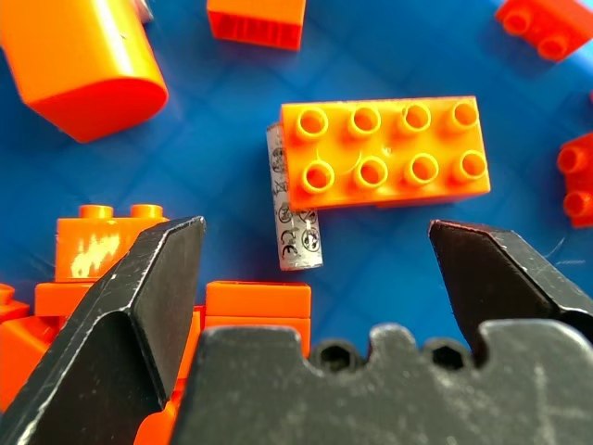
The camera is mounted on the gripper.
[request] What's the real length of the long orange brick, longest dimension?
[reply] I make the long orange brick about 2.2 inches.
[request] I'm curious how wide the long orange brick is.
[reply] Looks like 1.1 inches.
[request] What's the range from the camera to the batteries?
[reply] I'd say 4.1 inches.
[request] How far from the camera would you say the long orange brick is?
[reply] Around 3.9 inches.
